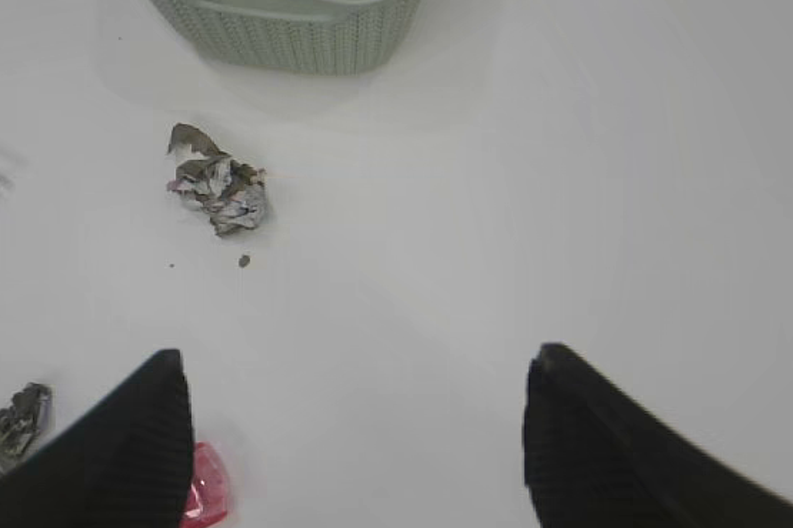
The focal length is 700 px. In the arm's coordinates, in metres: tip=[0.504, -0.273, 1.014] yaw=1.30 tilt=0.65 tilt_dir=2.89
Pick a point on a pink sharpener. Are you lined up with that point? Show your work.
Pink sharpener: pixel (202, 504)
Where the gripper would land if lowered straight down: (352, 375)
Error right in the picture ≈ -0.067 m
Error up in the picture ≈ -0.056 m
Picture right, in the arm's axes = (cos(yaw), sin(yaw)) = (cos(1.30), sin(1.30)) = (0.267, 0.964)
Picture up, in the arm's axes = (-sin(yaw), cos(yaw)) = (-0.964, 0.267)
Move = error right × picture right + error up × picture up = -0.067 × (0.267, 0.964) + (-0.056) × (-0.964, 0.267) = (0.036, -0.080) m
New position = tip + move = (0.504, -0.273) + (0.036, -0.080) = (0.540, -0.353) m
Length of the move = √(0.036² + (-0.080)²) = 0.088 m
Lined up (within 0.02 m)? 0.088 ≥ 0.02, so no
